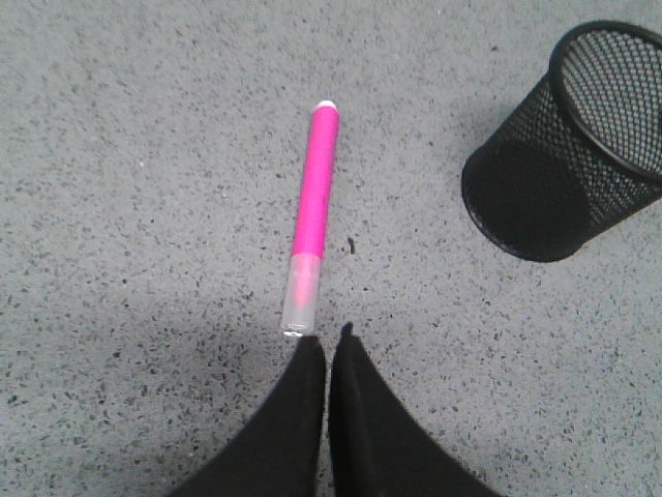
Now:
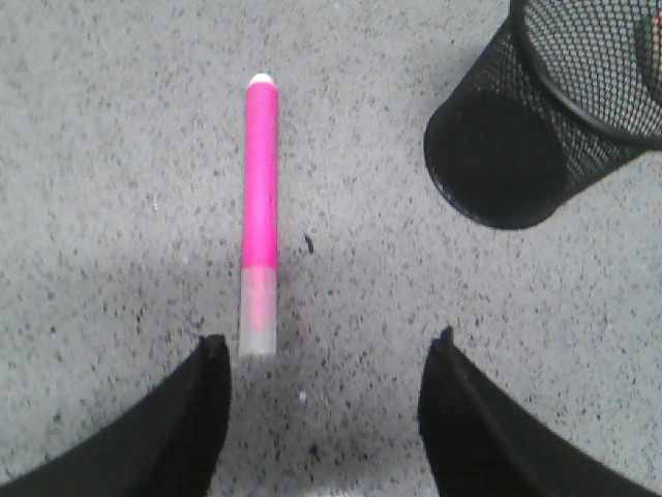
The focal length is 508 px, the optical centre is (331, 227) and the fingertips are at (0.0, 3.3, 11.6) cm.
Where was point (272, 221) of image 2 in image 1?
[323, 220]
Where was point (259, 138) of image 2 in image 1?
[319, 151]
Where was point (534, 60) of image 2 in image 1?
[568, 101]
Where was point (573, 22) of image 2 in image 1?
[607, 76]
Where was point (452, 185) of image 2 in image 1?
[484, 215]
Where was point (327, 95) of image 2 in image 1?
[380, 126]
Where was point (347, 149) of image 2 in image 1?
[393, 172]
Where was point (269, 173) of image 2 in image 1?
[325, 179]
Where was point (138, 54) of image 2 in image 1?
[225, 73]
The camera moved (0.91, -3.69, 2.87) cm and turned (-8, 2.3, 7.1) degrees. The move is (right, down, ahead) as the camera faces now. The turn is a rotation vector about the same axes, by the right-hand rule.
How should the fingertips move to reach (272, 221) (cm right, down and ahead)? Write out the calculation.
Same point in image 1: (323, 220)
Lens distortion: small
With the camera's turn undone = (323, 220) rotated by (8, -2.3, -7.1) degrees = (297, 151)
Parallax in y = 151 − 221 = -70 px
Pixels from centre = 151 − 227 = -76 px
Depth = (focal length × move down − pixels from centre × move ahead) ÷ parallax = (508 × (-3.69) − (-76) × 2.87) ÷ (-70) = (-1874.52 − (-218.12)) ÷ (-70) = -1656.4 ÷ (-70) = 23.7 cm
Right of the camera = (x − centre x) × depth ÷ focal length = (272 − 331) × 23.7 ÷ 508 = -2.8 cm
Down from the camera = (y − centre y) × depth ÷ focal length = (221 − 227) × 23.7 ÷ 508 = -0.3 cm
From the fingertips = (right, down, depth) − fingertips = (-2.8, -0.3, 23.7) − (0.0, 3.3, 11.6) = (-2.8, -3.6, 12.1) cm
Between the fingers? no
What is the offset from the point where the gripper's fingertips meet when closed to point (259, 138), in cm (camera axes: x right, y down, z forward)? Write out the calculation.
Same point in image 1: (319, 151)
Lens distortion: small
With the camera's turn undone = (319, 151) rotated by (8, -2.3, -7.1) degrees = (284, 80)
Parallax in y = 80 − 138 = -58 px
Pixels from centre = 80 − 227 = -147 px
Depth = (focal length × move down − pixels from centre × move ahead) ÷ parallax = (508 × (-3.69) − (-147) × 2.87) ÷ (-58) = (-1874.52 − (-421.89)) ÷ (-58) = -1452.63 ÷ (-58) = 25.0 cm
Right of the camera = (x − centre x) × depth ÷ focal length = (259 − 331) × 25.0 ÷ 508 = -3.5 cm
Down from the camera = (y − centre y) × depth ÷ focal length = (138 − 227) × 25.0 ÷ 508 = -4.4 cm
From the fingertips = (right, down, depth) − fingertips = (-3.5, -4.4, 25.0) − (0.0, 3.3, 11.6) = (-3.5, -7.7, 13.4) cm
Between the fingers? no
